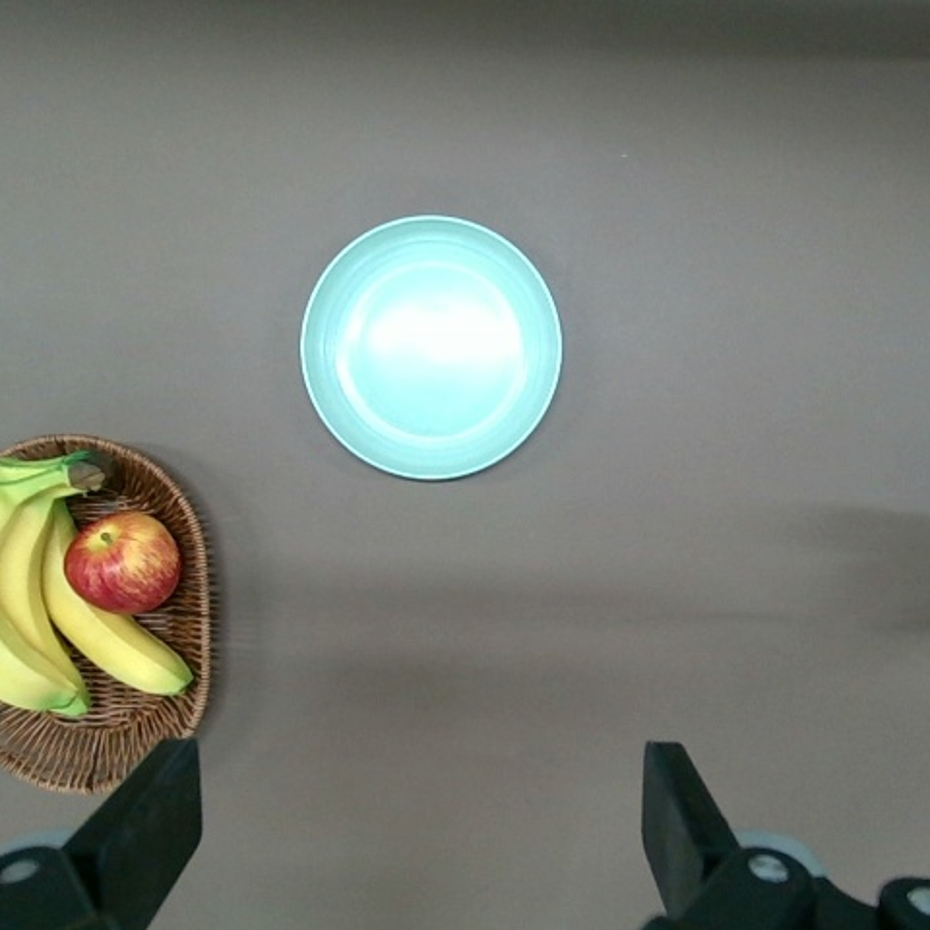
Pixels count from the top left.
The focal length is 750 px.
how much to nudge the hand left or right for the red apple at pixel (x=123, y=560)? Left 23.5 cm.
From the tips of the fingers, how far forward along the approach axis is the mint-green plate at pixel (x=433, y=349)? About 43.0 cm.
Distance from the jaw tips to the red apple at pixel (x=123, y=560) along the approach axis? About 36.1 cm.
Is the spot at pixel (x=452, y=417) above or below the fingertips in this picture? Above.
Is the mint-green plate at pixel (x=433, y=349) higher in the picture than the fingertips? Yes.
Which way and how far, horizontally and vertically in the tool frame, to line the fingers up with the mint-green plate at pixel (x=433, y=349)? Left 2.0 cm and up 12.1 cm.
